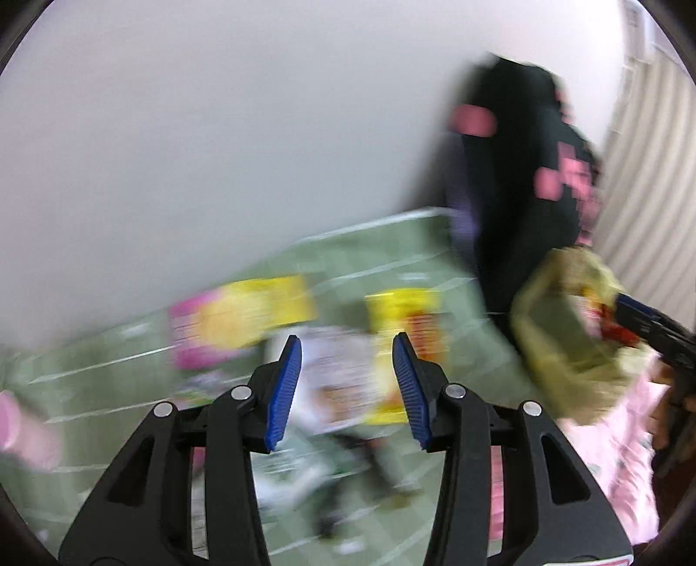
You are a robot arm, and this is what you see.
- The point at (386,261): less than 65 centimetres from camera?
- yes
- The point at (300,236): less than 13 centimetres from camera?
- no
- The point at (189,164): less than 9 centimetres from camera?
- no
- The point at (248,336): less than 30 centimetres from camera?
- yes
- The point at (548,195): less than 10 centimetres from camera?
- no
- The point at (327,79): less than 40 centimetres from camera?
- yes
